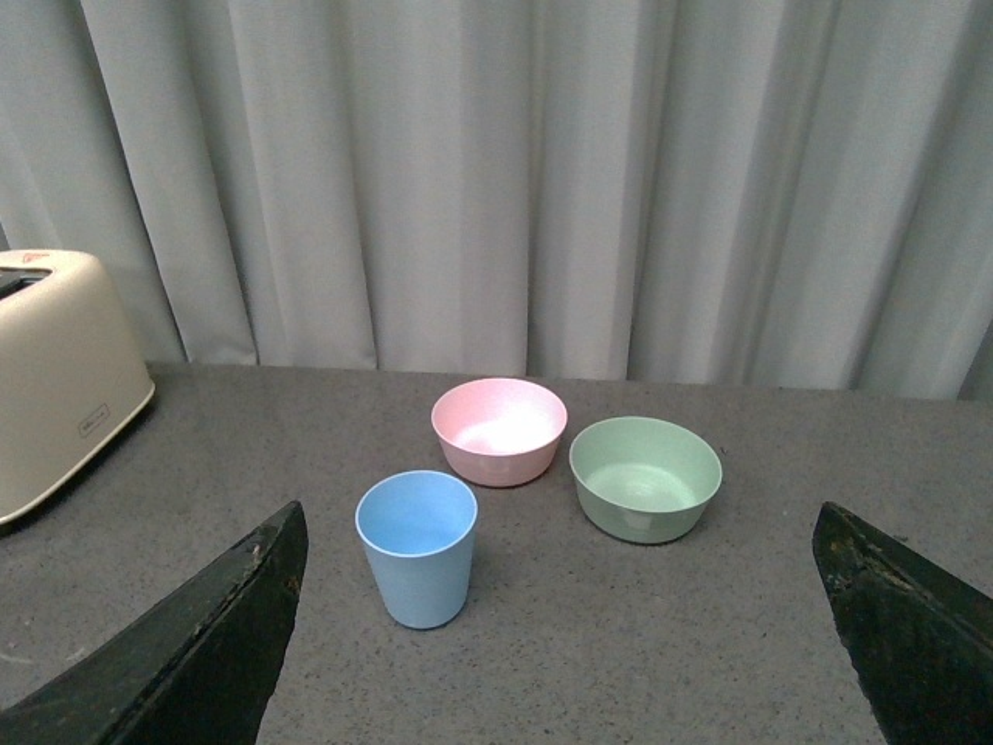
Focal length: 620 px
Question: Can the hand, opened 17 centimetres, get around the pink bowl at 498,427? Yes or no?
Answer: Yes.

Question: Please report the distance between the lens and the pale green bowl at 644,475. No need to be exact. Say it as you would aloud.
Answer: Fifty-four centimetres.

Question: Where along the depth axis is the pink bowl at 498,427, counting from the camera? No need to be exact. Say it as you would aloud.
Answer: Sixty-one centimetres.

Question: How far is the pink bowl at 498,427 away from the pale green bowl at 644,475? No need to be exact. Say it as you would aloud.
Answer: Fifteen centimetres.

